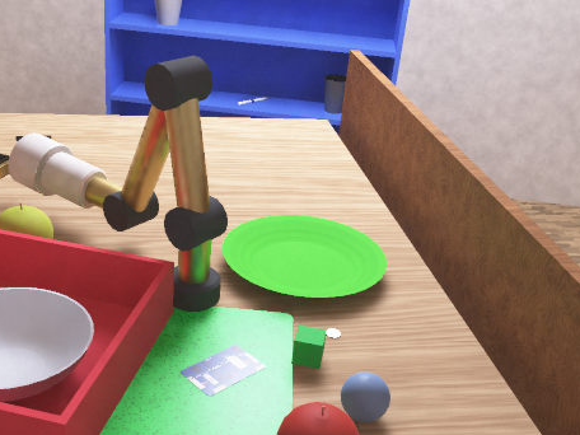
In this image, the depth of the card located at (223,370) is roughly 857 mm.
In this image, the depth of the point at (111,359) is roughly 744 mm.
In this image, the depth of the bowl located at (4,342) is roughly 848 mm.
In this image, the depth of the ball located at (365,397) is roughly 781 mm.
In this image, the depth of the cube located at (308,346) is roughly 867 mm.
In this image, the depth of the point at (108,24) is roughly 2210 mm.
The estimated depth of the point at (41,401) from the camera is 777 mm.
